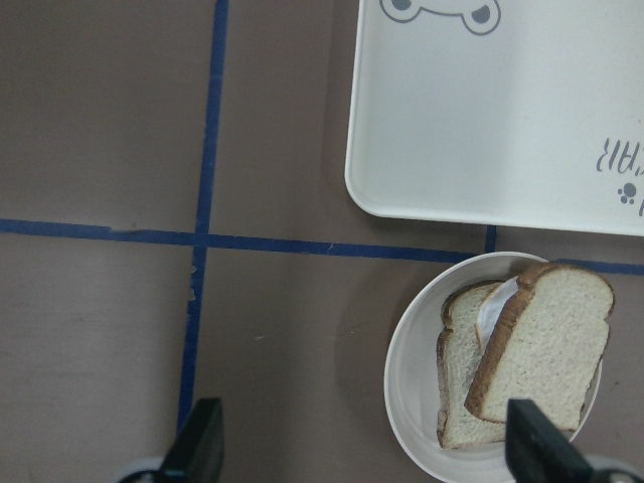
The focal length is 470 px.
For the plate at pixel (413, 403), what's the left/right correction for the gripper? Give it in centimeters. right 5.9
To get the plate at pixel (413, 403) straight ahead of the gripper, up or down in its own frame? down
